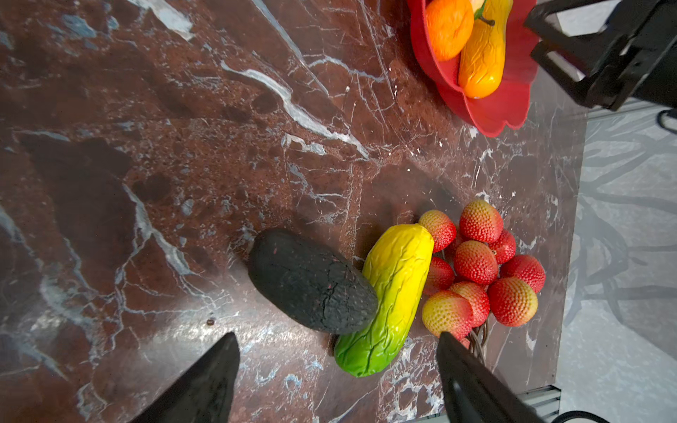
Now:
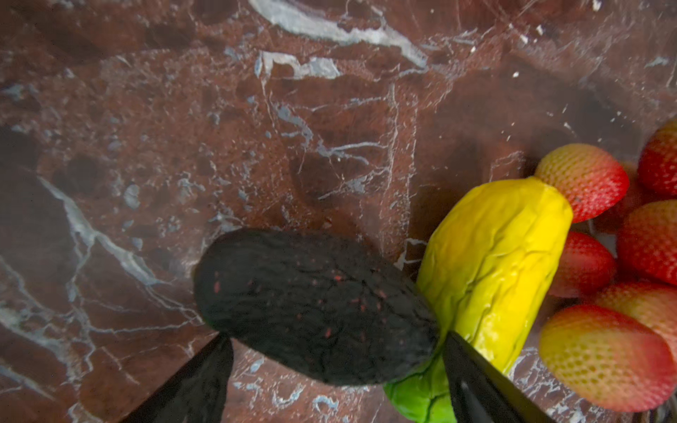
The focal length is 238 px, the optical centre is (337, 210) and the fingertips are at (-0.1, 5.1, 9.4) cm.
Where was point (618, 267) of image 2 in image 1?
[454, 275]
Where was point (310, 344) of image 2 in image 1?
[320, 292]
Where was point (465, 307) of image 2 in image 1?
[389, 288]
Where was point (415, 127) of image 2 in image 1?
[361, 189]
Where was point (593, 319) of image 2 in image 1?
[443, 294]
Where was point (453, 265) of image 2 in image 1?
[383, 267]
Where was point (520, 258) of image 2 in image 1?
[413, 261]
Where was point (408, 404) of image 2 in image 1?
[356, 360]
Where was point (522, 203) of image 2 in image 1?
[413, 234]
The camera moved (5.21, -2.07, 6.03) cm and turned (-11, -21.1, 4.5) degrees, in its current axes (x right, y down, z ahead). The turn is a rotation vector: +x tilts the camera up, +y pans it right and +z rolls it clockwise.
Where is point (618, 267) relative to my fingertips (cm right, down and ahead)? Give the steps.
Same point in image 1: (454, 275)
Lens distortion: small, but non-square pixels can throw off triangulation
Depth ≈ 12.3 cm
Right of the camera ≈ 14.6 cm
Down from the camera ≈ 2.7 cm
From the fingertips = (right, down, depth) - fingertips = (14.6, 2.7, 12.3) - (-0.1, 5.1, 9.4) = (14.7, -2.4, 2.9) cm
Is that point where the fingertips would close? no
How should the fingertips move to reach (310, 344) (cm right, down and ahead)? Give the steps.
Same point in image 1: (320, 292)
Lens distortion: small
Without the rotation = (320, 292) rotated by (11, 21.1, -4.5) degrees = (414, 243)
Parallax in x = 414 - 310 = 104 px
Pixels from centre = 414 - 337 = 77 px
Depth = (focal length * move right - pixels from centre * move ahead) / parallax = (238 * 5.21 - 77 * 6.03) / 104 = (1239.98 - 464.31) / 104 = 775.67 / 104 = 7.5 cm
Right of the camera ≈ -0.8 cm
Down from the camera ≈ 3.9 cm
From the fingertips = (right, down, depth) - fingertips = (-0.8, 3.9, 7.5) - (-0.1, 5.1, 9.4) = (-0.7, -1.2, -1.9) cm
Is that point where the fingertips would close? no
